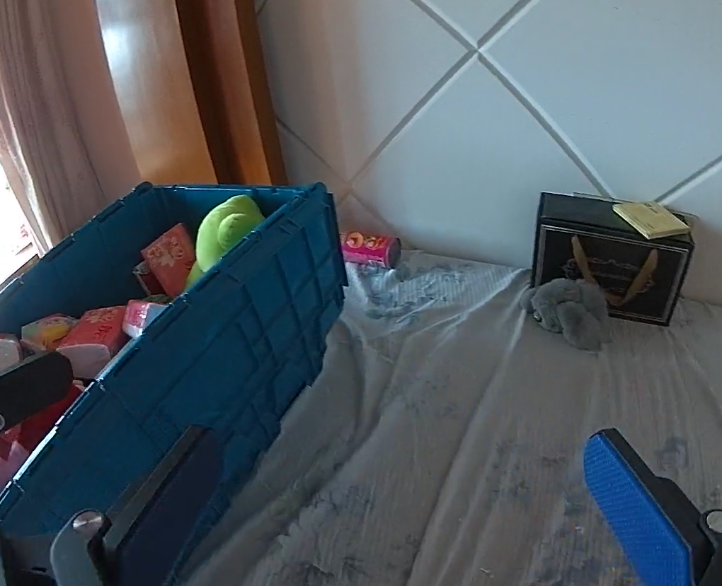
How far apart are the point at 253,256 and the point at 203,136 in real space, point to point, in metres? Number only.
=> 0.544
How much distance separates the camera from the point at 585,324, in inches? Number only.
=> 25.2
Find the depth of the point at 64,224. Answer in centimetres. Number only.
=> 134.8
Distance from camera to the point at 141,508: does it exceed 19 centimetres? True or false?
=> false
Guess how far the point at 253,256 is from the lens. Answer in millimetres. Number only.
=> 456
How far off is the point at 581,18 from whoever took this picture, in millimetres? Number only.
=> 536
